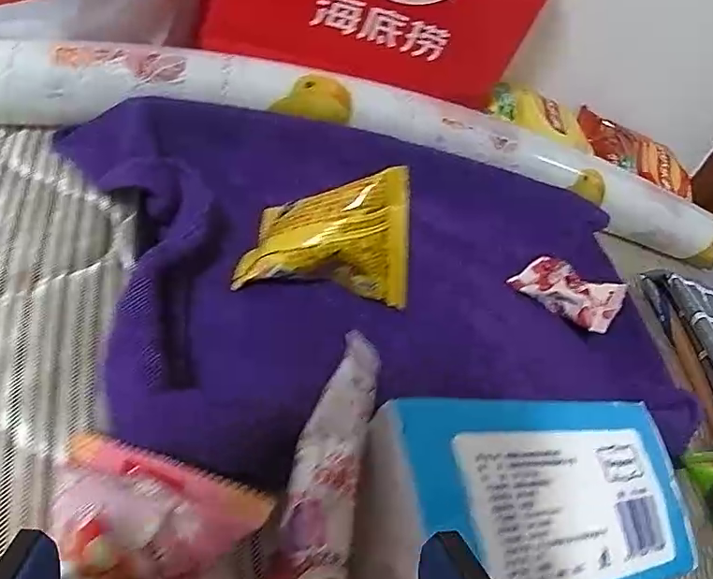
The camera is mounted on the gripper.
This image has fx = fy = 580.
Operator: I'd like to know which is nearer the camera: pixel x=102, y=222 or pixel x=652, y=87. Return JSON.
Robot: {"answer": "pixel x=102, y=222"}
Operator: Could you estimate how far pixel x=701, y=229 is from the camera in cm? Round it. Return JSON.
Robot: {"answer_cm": 54}
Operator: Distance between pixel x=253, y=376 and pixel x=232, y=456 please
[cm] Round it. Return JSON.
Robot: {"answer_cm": 6}
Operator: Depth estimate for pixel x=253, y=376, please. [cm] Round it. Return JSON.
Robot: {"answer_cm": 24}
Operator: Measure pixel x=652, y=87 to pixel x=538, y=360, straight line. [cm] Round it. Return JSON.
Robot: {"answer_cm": 46}
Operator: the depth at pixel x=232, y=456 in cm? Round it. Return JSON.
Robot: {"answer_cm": 19}
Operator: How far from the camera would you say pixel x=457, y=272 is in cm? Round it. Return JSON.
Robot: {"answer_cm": 36}
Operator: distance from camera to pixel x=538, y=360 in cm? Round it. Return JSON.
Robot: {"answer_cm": 34}
